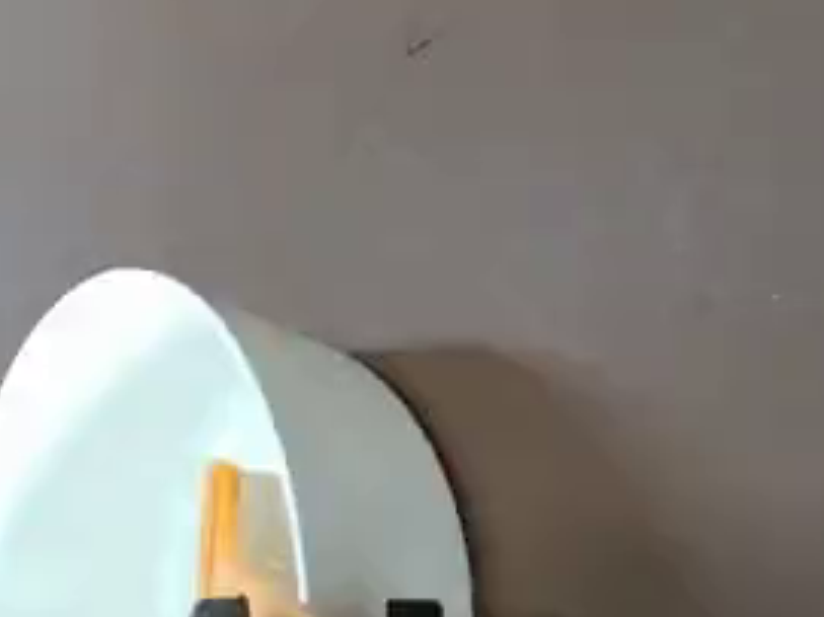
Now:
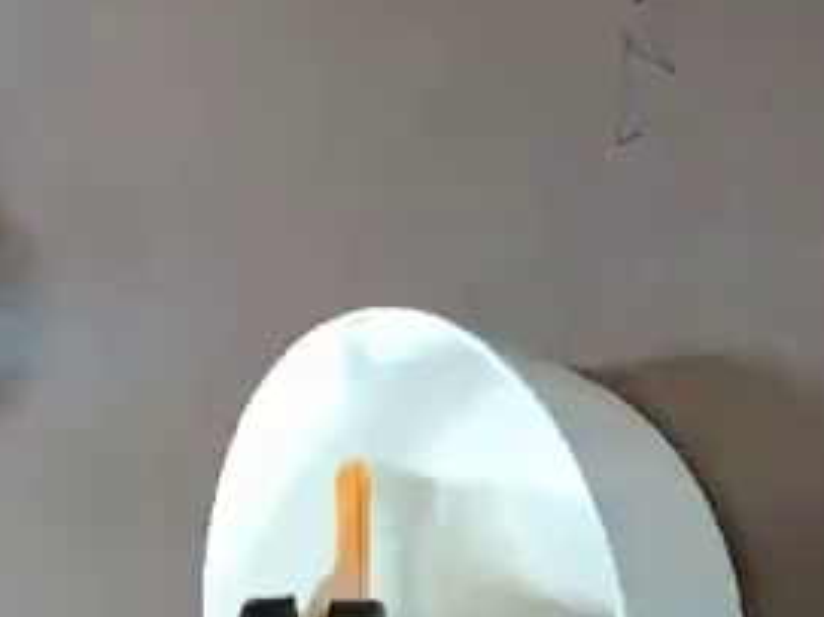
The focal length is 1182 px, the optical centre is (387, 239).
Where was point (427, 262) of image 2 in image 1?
[227, 174]
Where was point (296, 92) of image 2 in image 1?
out of view
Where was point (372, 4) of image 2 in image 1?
out of view
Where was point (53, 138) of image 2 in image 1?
out of view
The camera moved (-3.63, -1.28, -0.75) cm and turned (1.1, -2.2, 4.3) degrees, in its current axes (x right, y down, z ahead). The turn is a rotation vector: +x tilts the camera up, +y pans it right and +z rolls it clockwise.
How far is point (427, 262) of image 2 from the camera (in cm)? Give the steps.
In image 1: (227, 174)
Lens distortion: small
Corrected for the turn = (227, 174) rotated by (-1.1, 2.2, -4.3) degrees = (270, 207)
Disparity in x = 270 - 427 = -157 px
Pixels from centre = 270 - 387 = -117 px
Depth = (focal length * move right - pixels from centre * move ahead) / disparity = (1182 * (-3.63) - (-117) * (-0.75)) / (-157) = (-4290.66 - 87.75) / (-157) = -4378.41 / (-157) = 27.9 cm
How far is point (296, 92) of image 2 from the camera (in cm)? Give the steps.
In image 1: out of view, so can't triangulate
Depth: about 32.8 cm
